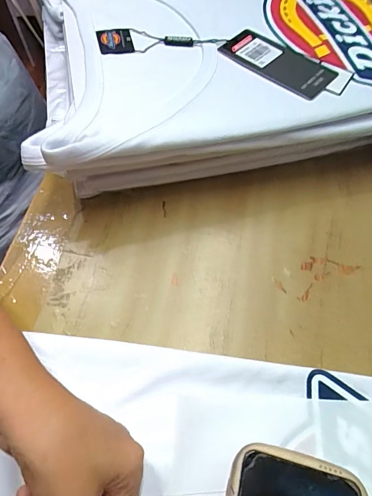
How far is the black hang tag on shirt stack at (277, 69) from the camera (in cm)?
34.3
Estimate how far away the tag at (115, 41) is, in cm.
34.5
